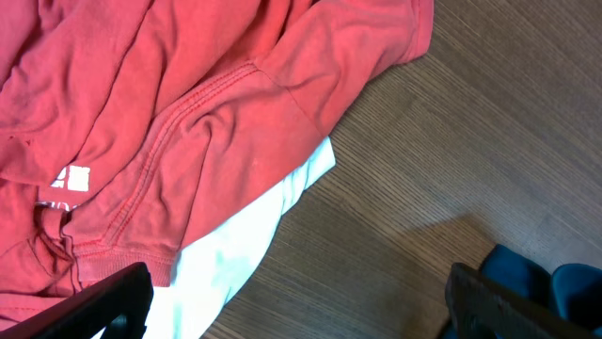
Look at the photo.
**Question:** Please report the distance between the fingertips and the sleeve at pixel (354, 37).
**Answer:** I estimate 6.1 in.

**Question:** Lateral offset direction of the red garment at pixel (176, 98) relative to the TCP: left or right?
**Answer:** Going by the photo, left.

**Question:** need the TCP aimed at the red garment, camera frame up or down?
**Answer:** Up from the camera's view.

**Question:** Teleop check — nudging the hand 5.8 in forward, would it still be short of the red garment? Answer yes or no.
**Answer:** no

